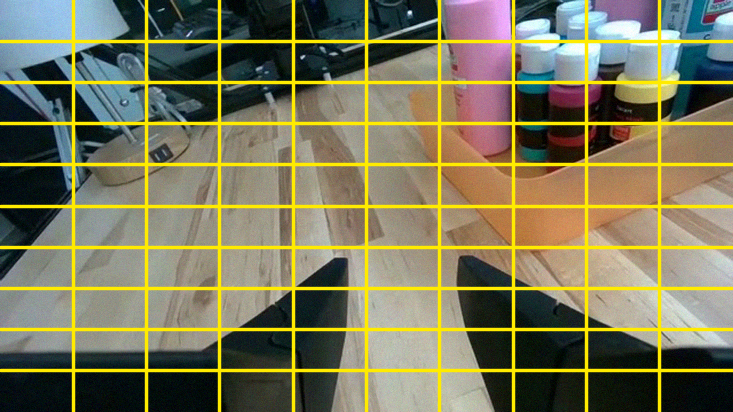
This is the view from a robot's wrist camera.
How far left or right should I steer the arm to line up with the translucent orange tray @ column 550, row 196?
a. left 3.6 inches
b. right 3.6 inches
b.
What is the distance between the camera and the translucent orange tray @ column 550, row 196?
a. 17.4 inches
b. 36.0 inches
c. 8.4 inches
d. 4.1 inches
c.
